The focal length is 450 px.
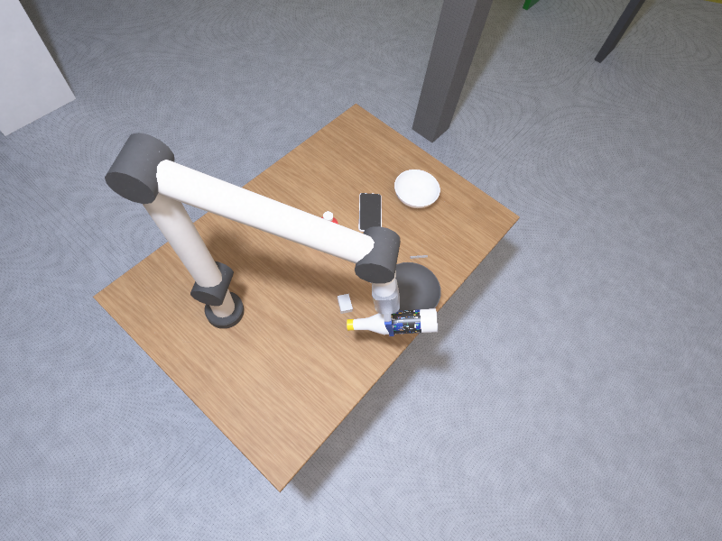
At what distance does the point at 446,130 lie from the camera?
2.61 m

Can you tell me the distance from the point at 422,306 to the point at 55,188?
6.362 ft

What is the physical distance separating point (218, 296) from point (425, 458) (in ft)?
3.64

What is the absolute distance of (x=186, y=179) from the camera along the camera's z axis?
2.569 ft

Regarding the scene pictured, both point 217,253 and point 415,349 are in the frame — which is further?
point 415,349

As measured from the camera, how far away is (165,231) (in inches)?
35.52

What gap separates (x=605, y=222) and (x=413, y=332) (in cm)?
176.7

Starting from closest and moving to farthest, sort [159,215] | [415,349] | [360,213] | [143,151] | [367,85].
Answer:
[143,151]
[159,215]
[360,213]
[415,349]
[367,85]

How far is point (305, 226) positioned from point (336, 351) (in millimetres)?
553

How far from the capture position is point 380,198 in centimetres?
157.1

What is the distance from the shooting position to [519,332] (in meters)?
2.06

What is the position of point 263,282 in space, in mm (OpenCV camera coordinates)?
(-302, 38, 1390)

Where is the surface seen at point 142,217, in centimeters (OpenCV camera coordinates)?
(-105.4, -25.4, 216.9)

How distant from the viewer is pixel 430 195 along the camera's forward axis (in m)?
1.59

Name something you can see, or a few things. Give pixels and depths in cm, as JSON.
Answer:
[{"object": "bottle", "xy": [399, 322], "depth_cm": 113.6}, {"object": "block", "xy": [345, 303], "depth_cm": 135.8}, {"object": "bowl", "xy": [417, 287], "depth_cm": 142.5}, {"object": "phone", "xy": [370, 211], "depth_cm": 154.2}]

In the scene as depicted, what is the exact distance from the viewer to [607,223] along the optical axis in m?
2.40

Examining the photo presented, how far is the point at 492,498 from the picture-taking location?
1.72 meters

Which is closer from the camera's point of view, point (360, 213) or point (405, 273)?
point (405, 273)
